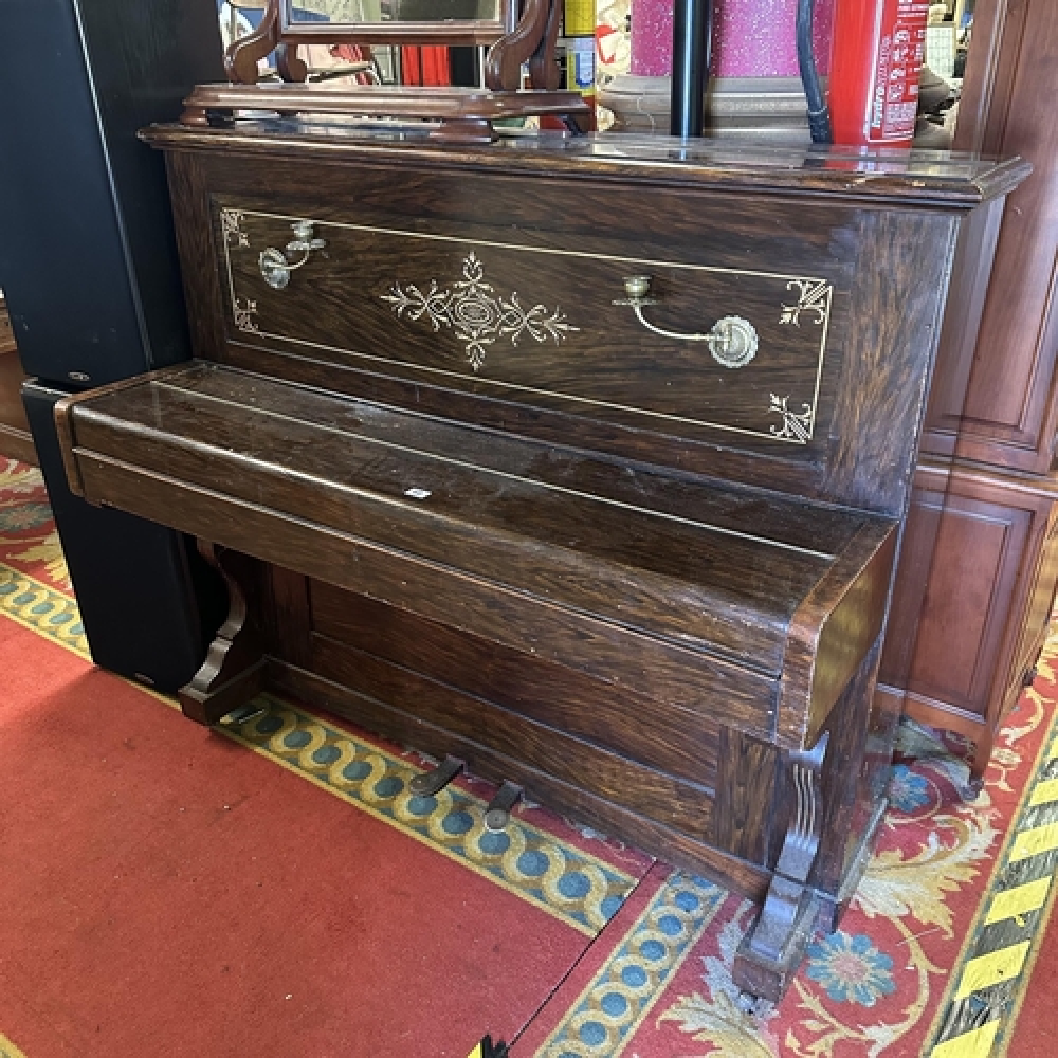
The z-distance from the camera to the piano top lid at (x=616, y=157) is 2454 mm.
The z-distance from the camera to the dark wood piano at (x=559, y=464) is 2629 mm.
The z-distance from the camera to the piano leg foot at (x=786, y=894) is 2713 mm.
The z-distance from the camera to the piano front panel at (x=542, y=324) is 2633 mm.
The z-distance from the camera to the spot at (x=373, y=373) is 2884 mm.
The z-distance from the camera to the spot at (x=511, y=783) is 3103 mm.
